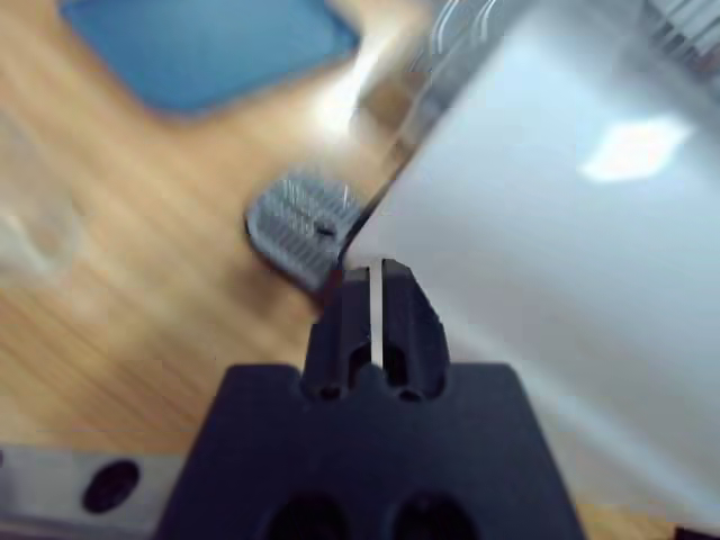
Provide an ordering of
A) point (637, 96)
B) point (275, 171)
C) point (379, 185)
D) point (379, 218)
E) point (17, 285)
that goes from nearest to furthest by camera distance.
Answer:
1. point (637, 96)
2. point (379, 218)
3. point (17, 285)
4. point (275, 171)
5. point (379, 185)

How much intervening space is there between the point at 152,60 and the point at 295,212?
18.6 centimetres

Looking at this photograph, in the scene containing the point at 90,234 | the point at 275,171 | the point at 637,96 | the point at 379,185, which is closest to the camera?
the point at 637,96

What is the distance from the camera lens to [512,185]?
85mm

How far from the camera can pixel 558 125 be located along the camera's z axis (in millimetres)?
76

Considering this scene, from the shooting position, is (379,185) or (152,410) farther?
(379,185)

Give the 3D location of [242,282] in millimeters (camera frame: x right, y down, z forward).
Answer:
(-90, -2, 237)

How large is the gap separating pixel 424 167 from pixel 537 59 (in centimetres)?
3.3

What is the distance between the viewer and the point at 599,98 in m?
0.07

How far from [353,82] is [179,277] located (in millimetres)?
264

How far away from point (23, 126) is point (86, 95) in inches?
1.92

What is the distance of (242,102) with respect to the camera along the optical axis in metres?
0.29

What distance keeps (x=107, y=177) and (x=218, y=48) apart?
0.16 metres

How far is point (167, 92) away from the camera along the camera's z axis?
0.874 feet

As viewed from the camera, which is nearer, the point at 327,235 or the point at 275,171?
the point at 327,235

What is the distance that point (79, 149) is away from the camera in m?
0.23

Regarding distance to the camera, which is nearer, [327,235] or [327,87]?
[327,235]

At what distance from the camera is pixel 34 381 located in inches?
6.98

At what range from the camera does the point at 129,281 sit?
0.21 meters

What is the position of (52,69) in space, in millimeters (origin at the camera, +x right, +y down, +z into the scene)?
(-241, -165, 241)

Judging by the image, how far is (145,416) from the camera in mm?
191

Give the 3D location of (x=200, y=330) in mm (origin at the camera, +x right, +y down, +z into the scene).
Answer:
(-110, 29, 217)

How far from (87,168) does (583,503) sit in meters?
0.46
